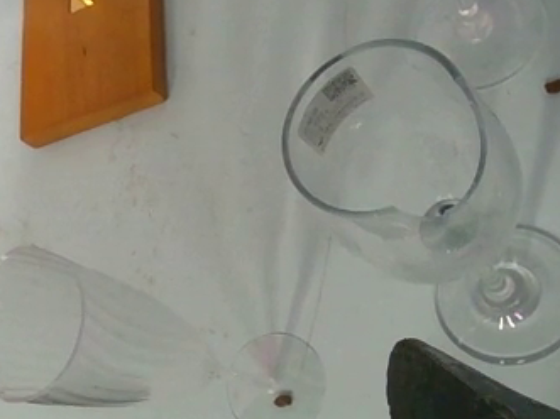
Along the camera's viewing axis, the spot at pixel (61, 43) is 540 mm out.
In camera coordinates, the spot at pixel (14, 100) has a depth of 575 mm.
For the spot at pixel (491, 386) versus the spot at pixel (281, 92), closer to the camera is the spot at pixel (491, 386).
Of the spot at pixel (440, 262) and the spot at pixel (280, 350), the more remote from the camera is the spot at pixel (280, 350).
